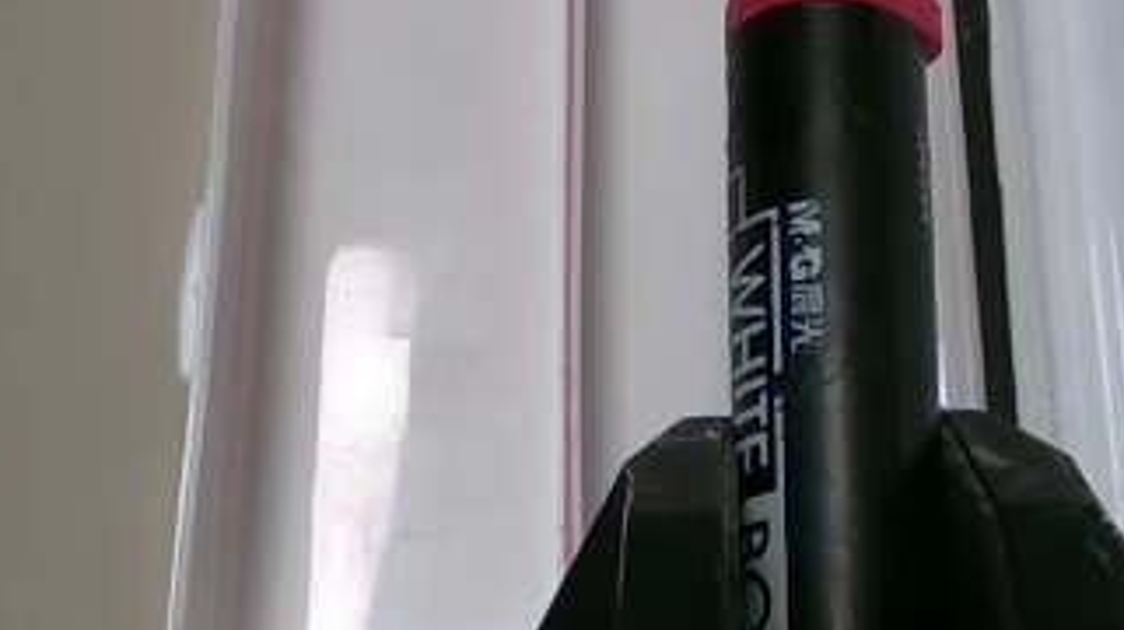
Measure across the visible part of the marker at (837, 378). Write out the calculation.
Actual size ≈ 1.6 cm
Endpoints: (733, 380), (936, 378)
Size in the image = √((936 − 733)² + (380 − 378)²) = 203 px
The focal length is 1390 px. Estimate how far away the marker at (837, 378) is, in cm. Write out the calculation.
Depth = focal length × actual size ÷ size in the image = 1390 × 1.6 ÷ 203 = 11.0 cm
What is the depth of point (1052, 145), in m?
0.156
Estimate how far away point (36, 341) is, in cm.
14.7
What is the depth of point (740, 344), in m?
0.112
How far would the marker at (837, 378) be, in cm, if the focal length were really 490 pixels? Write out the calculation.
Depth = focal length × actual size ÷ size in the image = 490 × 1.6 ÷ 203 = 3.9 cm
